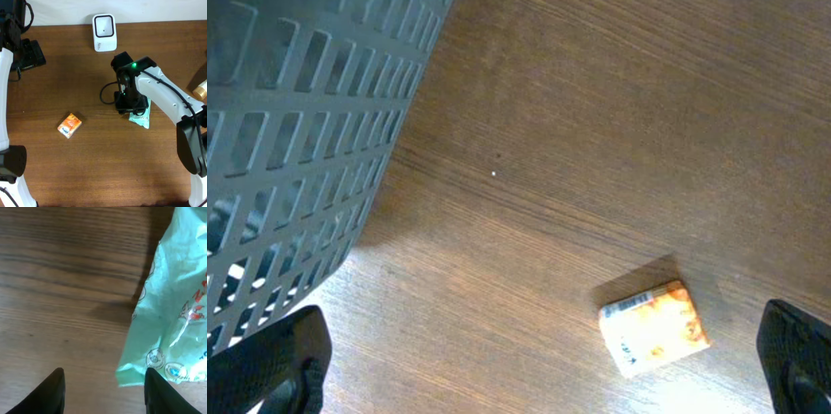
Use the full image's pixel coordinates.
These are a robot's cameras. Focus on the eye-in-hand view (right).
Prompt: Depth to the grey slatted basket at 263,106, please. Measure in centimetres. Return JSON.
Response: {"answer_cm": 16.3}

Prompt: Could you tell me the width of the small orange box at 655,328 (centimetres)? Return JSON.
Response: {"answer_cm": 8.0}

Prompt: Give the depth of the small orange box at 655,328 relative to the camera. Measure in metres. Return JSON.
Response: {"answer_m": 0.350}

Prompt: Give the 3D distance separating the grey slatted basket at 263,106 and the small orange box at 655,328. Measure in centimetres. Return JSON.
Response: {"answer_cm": 30.8}

